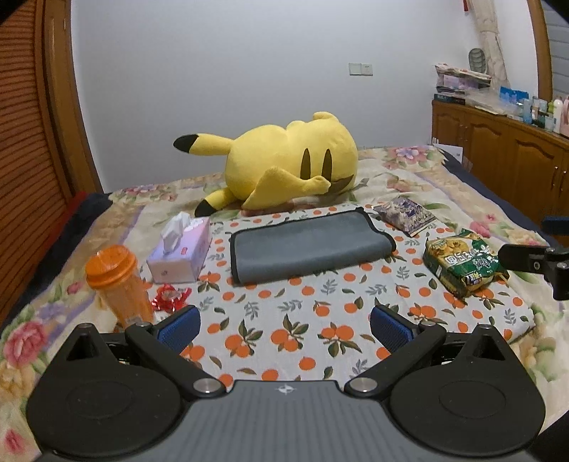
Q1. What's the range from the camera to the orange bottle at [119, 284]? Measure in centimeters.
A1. approx. 29.3 cm

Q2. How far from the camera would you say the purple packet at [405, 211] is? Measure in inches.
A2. approx. 21.9 in

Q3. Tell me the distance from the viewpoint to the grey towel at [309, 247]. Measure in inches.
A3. approx. 19.5 in

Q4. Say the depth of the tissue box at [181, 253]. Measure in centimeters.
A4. approx. 44.2 cm

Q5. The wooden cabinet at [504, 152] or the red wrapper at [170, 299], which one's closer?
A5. the red wrapper

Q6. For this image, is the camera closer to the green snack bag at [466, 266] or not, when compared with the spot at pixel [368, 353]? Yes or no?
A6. no

